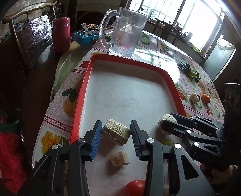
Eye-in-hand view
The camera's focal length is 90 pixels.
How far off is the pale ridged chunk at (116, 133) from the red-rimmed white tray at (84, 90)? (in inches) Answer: 3.3 inches.
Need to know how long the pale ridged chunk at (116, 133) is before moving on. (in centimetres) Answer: 3.6 centimetres.
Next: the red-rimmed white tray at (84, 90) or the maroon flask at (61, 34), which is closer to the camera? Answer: The red-rimmed white tray.
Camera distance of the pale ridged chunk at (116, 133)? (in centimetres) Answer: 11.1 centimetres.
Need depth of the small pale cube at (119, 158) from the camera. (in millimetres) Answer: 98 millimetres.
